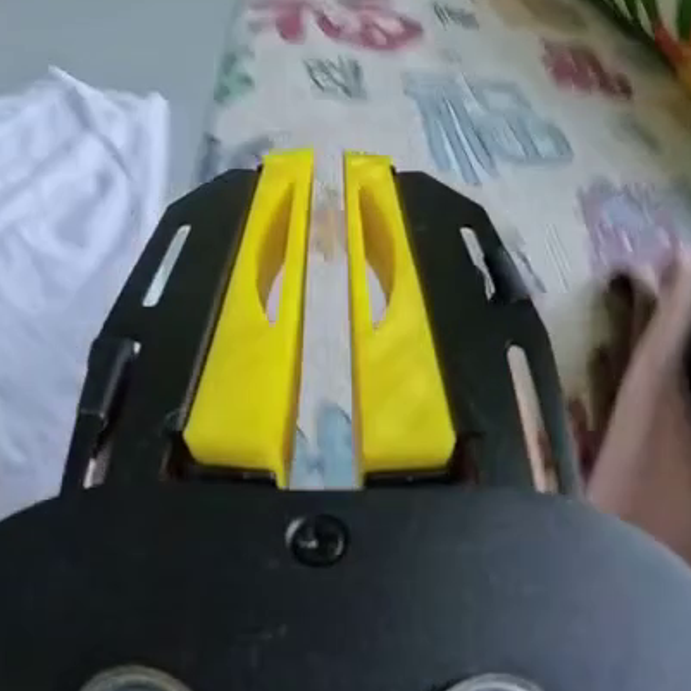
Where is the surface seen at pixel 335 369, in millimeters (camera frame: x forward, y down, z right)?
(362, 18, -7)

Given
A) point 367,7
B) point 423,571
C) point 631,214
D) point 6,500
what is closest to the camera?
point 423,571

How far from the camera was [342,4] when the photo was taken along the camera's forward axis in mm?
647

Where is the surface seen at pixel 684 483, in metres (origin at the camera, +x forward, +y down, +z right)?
(0.271, 0.103, 0.208)

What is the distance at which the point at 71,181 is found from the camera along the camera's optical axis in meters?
0.397

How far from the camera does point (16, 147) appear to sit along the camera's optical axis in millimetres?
417

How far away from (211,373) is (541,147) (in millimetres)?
542

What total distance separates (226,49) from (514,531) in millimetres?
660

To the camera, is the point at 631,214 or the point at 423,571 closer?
the point at 423,571

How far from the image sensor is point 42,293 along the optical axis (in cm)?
34.5

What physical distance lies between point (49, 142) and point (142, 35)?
10.43 inches

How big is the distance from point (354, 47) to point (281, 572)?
676 millimetres

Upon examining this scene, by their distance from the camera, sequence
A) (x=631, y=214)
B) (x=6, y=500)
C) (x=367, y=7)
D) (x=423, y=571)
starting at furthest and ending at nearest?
(x=367, y=7), (x=631, y=214), (x=6, y=500), (x=423, y=571)

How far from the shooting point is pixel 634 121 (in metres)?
0.559

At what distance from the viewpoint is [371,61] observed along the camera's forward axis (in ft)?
1.846

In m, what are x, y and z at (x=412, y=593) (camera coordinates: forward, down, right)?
(0.053, 0.028, 0.007)

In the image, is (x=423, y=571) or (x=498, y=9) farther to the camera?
(x=498, y=9)

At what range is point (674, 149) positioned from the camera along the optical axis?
53.5 centimetres

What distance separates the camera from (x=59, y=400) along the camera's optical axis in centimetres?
31.3

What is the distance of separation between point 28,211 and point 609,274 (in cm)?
53.8

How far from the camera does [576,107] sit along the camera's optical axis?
556mm

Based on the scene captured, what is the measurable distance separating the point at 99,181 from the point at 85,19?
430 millimetres

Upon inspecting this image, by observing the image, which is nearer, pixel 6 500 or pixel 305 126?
pixel 6 500
